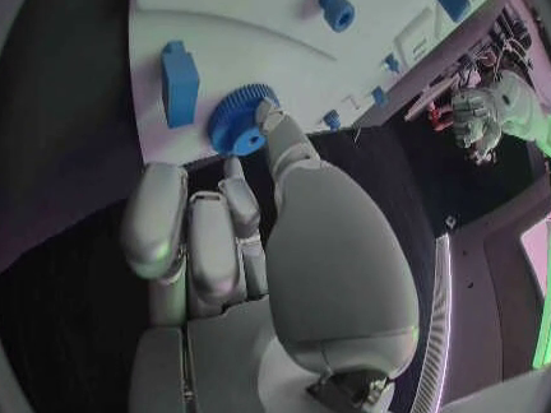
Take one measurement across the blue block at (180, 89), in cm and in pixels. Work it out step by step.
Real size ≈ 3.1 cm
Endpoints: (180, 41), (180, 126)
Size in the image = 126 − 41 = 85 px
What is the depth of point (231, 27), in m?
0.064
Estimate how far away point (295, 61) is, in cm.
10.7
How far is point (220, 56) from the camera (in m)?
0.075
